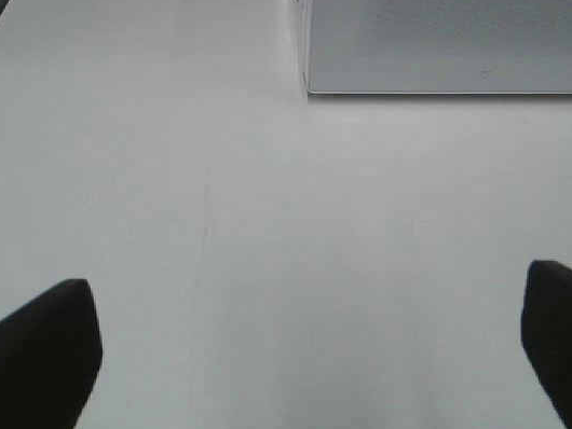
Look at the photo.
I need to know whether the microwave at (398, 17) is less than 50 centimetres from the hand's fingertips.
Yep
